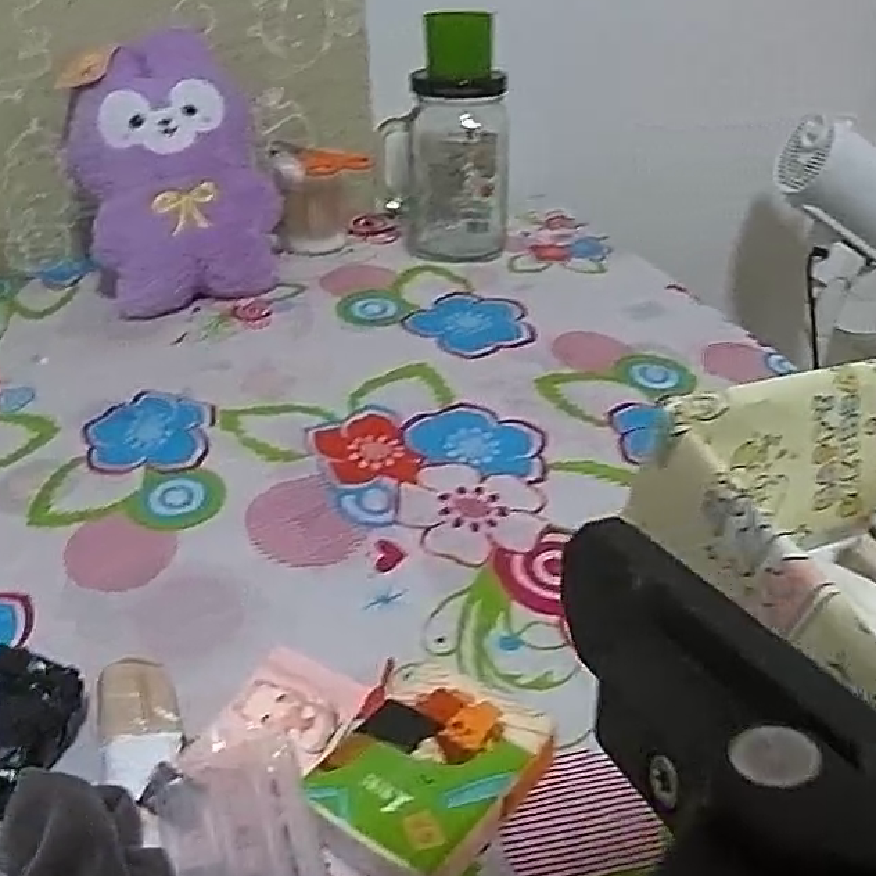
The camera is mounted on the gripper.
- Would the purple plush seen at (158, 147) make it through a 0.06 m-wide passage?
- no
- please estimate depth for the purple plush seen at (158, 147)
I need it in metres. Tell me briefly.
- Somewhere near 0.569 m.
